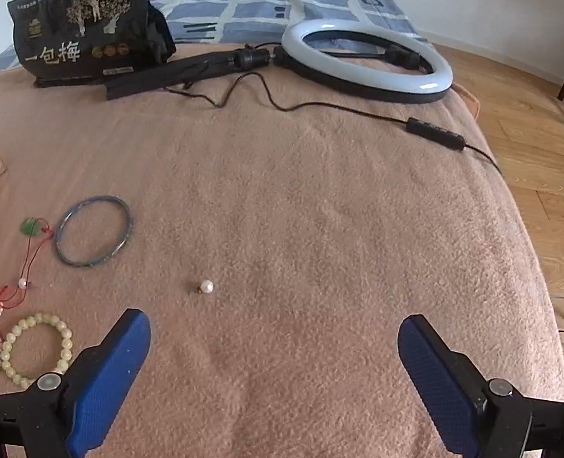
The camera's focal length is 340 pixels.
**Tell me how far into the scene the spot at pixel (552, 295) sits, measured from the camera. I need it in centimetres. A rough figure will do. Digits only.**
59

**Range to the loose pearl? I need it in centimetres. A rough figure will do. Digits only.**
22

